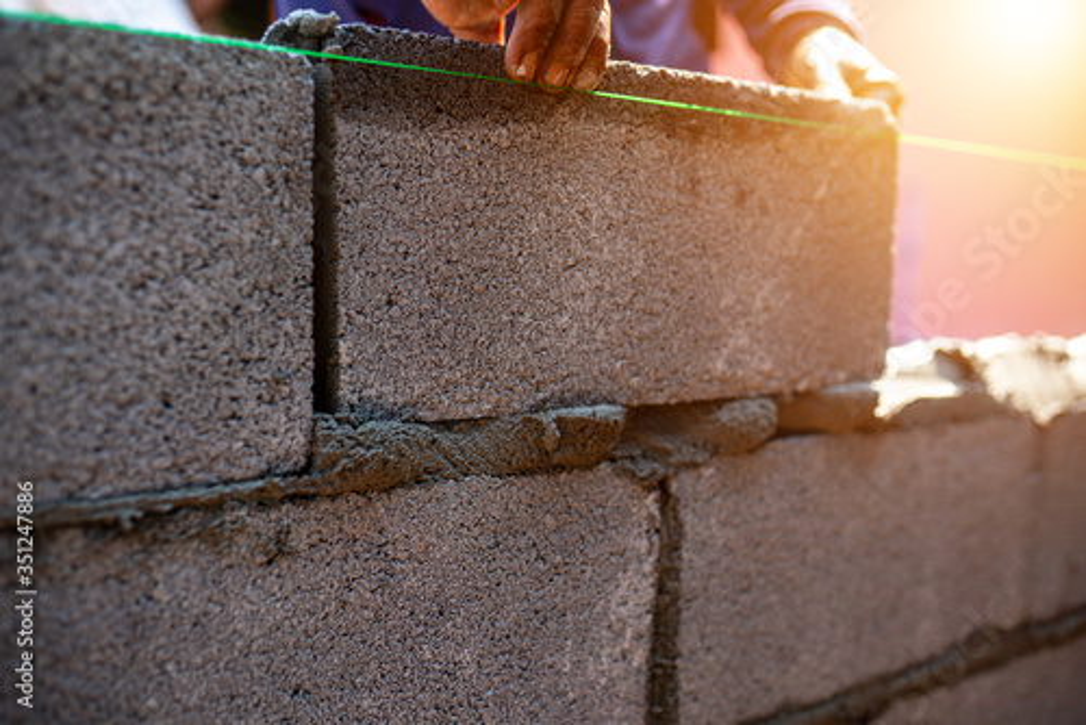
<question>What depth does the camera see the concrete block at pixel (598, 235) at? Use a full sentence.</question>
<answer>Measured from the camera, the concrete block at pixel (598, 235) is 59.3 centimeters away.</answer>
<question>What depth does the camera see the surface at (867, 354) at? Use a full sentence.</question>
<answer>Measured from the camera, the surface at (867, 354) is 74.8 centimeters away.</answer>
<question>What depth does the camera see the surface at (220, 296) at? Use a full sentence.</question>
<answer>Measured from the camera, the surface at (220, 296) is 48.3 centimeters away.</answer>
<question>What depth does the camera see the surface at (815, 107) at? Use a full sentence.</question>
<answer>Measured from the camera, the surface at (815, 107) is 68.1 centimeters away.</answer>
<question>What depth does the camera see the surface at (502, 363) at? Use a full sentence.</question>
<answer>Measured from the camera, the surface at (502, 363) is 56.9 centimeters away.</answer>
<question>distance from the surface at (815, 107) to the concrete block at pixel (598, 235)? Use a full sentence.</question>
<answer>Going straight from the surface at (815, 107) to the concrete block at pixel (598, 235) covers 20.6 centimeters.</answer>
